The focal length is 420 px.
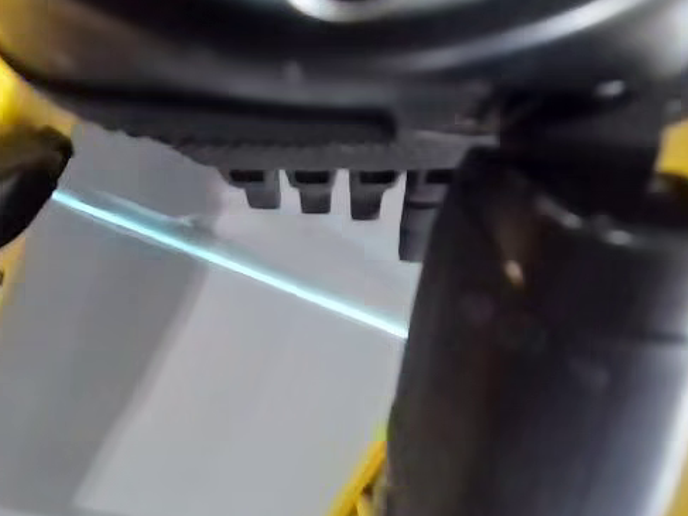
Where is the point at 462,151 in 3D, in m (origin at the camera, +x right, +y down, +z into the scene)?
(0.018, -0.016, 0.064)

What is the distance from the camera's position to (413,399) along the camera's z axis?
0.062 m

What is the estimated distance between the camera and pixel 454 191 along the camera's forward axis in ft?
0.196

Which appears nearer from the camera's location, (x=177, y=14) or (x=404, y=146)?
(x=177, y=14)

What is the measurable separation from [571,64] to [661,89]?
1.1 cm

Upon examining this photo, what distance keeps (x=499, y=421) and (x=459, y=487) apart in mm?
12

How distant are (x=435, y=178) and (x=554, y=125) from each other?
49 millimetres

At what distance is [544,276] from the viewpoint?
1.84 inches

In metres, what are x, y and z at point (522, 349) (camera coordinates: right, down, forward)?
(0.020, 0.011, 0.048)

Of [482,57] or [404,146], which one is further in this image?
[404,146]

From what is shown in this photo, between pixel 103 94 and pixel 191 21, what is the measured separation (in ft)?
0.057

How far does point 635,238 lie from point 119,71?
0.196 ft

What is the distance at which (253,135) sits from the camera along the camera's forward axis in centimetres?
5.9

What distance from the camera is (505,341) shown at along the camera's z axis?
0.162 feet

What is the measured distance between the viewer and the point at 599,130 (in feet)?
0.163

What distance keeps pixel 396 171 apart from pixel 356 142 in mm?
43

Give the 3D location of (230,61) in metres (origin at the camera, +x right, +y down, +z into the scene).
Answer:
(-0.013, -0.022, 0.047)

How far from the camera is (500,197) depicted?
0.169 feet

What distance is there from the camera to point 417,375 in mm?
62

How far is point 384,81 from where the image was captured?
48 mm
